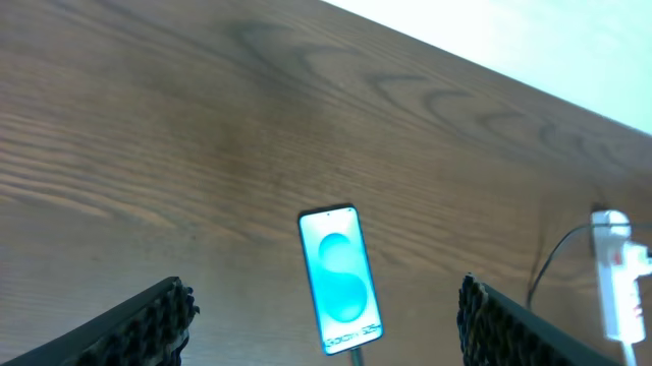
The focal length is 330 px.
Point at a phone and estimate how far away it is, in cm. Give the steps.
Pixel: (349, 324)
Edges: (310, 284), (370, 272)
Size in pixels = sqrt((370 - 310)**2 + (284 - 272)**2) = 61 px
True size ~ 7.4 cm
Depth = focal length * true size / size in pixels = 330 * 7.4 / 61 = 40.0 cm
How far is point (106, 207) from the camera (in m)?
0.323
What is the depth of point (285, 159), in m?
0.400
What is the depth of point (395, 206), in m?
0.438
